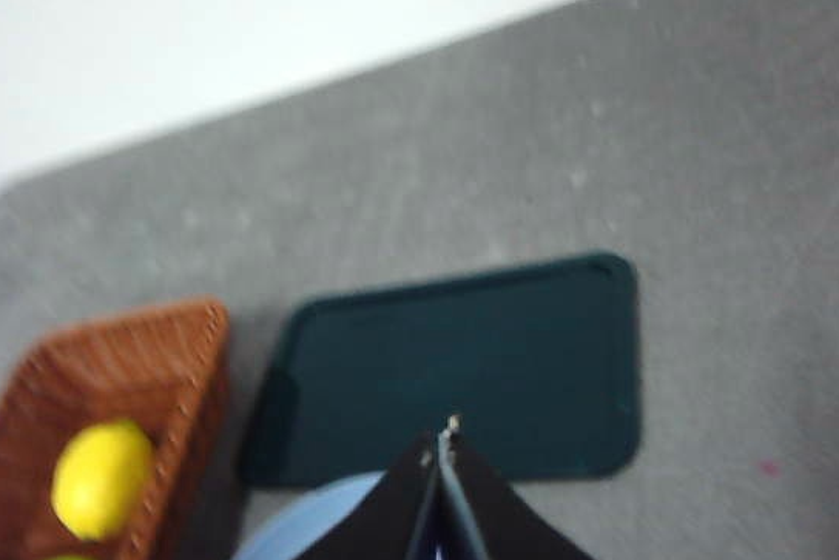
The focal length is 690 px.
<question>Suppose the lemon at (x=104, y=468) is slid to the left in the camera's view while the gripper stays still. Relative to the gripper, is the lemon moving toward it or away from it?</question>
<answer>away from it</answer>
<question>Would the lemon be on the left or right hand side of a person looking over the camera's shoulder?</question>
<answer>left</answer>
